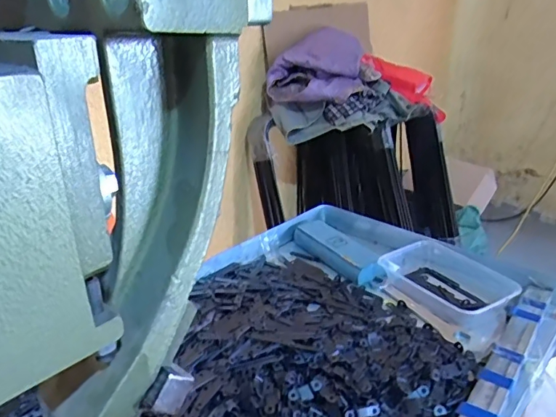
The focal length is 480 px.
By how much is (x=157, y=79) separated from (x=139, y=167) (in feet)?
0.143

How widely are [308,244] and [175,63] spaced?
550 millimetres

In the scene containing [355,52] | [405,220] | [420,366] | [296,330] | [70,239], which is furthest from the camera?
[405,220]

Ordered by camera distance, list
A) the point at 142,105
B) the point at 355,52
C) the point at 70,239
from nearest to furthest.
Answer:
the point at 70,239, the point at 142,105, the point at 355,52

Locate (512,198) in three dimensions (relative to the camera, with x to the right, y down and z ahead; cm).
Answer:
(127.6, -5.3, 260.8)

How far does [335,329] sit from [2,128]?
0.472 meters

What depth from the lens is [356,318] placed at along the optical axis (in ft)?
1.961

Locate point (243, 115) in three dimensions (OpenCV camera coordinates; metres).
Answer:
(-0.122, -0.323, 1.669)

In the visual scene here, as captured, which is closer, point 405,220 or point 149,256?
point 149,256

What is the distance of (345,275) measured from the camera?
687 millimetres

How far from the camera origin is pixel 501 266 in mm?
2210

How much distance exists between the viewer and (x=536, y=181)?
2472 mm

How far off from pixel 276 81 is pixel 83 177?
1448 mm

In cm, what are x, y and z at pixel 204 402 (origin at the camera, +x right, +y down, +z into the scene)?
(-6.9, 18.3, 45.1)

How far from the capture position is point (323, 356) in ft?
1.675

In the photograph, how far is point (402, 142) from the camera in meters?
1.964

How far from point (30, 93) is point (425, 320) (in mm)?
536

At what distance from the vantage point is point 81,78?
178 mm

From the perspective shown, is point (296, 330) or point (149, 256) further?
point (296, 330)

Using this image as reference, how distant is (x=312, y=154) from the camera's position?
1750 mm

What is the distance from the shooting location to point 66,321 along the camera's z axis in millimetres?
199

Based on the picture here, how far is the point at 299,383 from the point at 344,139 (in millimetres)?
1322
